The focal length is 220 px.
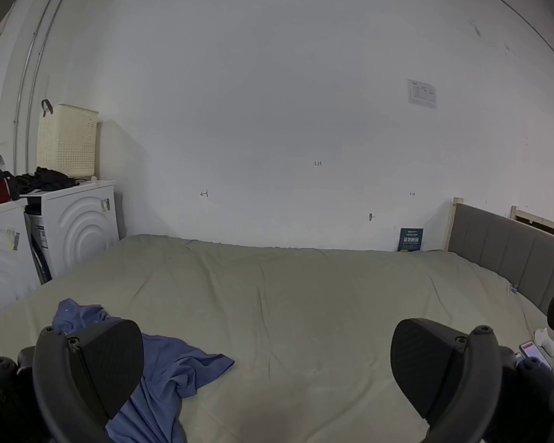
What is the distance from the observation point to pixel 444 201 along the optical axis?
1174 mm

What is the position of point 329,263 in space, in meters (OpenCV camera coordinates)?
(0.251, 0.199, 1.018)

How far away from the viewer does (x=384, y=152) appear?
1139 mm

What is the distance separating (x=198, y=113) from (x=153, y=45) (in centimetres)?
67.4

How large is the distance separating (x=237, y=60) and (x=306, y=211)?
3.203ft

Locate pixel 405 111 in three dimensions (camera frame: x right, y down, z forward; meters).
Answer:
(0.776, -0.646, 1.071)

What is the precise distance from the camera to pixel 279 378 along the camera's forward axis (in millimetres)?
403

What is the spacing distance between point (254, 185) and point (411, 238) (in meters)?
1.028

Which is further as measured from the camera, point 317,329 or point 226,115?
point 226,115

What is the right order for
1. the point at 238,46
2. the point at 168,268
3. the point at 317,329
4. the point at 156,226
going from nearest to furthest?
the point at 317,329 < the point at 168,268 < the point at 238,46 < the point at 156,226

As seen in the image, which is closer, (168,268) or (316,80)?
(168,268)

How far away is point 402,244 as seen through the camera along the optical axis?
4.123ft

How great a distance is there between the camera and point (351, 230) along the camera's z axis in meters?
1.248

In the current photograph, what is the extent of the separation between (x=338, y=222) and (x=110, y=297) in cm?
115.3

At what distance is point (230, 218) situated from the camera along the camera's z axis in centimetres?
126.0

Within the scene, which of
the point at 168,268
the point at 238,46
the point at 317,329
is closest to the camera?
the point at 317,329

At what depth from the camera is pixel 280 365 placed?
0.440 meters

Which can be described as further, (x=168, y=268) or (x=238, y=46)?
(x=238, y=46)

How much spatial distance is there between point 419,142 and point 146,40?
193.1 centimetres

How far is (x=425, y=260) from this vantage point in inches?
39.67

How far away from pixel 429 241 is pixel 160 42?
2.228m

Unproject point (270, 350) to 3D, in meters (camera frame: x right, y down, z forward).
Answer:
(-0.013, 0.317, 0.483)

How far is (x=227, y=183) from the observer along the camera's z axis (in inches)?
47.81
